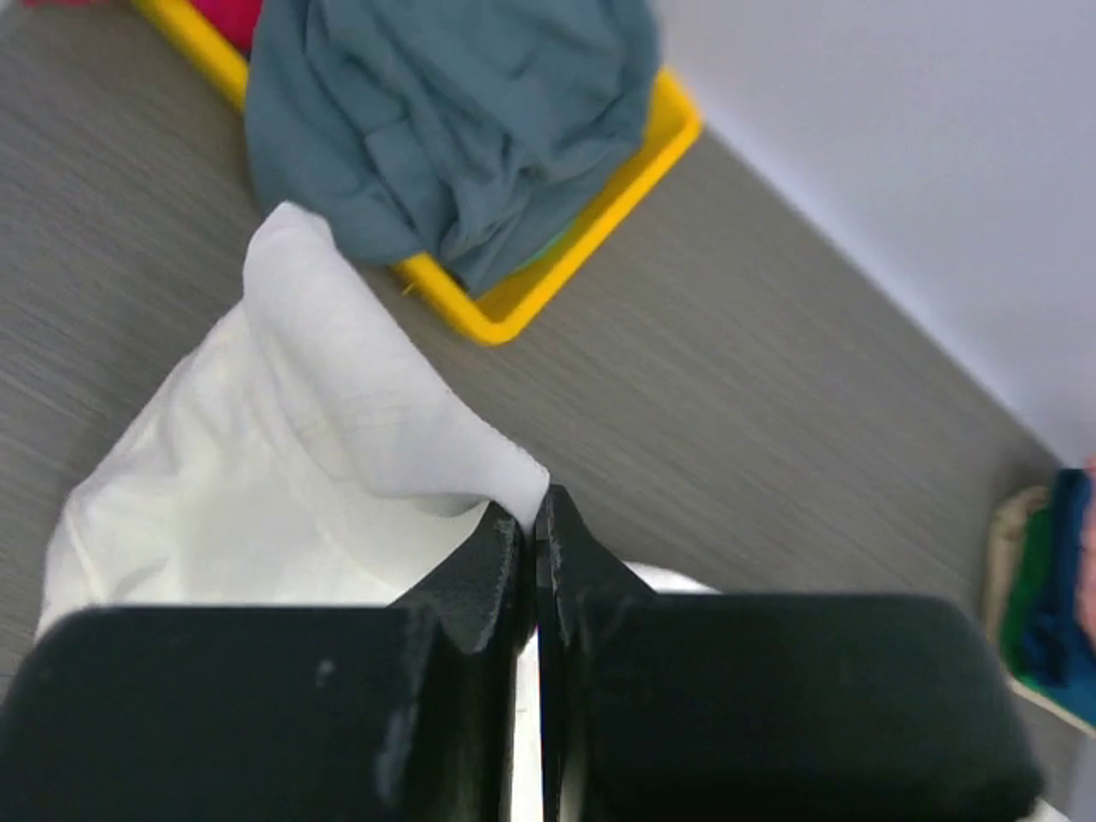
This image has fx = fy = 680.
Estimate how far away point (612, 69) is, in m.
0.47
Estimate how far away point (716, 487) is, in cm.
55.3
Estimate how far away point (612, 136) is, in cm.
48.8
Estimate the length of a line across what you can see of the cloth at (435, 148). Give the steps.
Real size ≈ 26.3 cm
Edge pixels: (249, 148), (636, 148)
Apparent size = 636 − 249 = 387 px
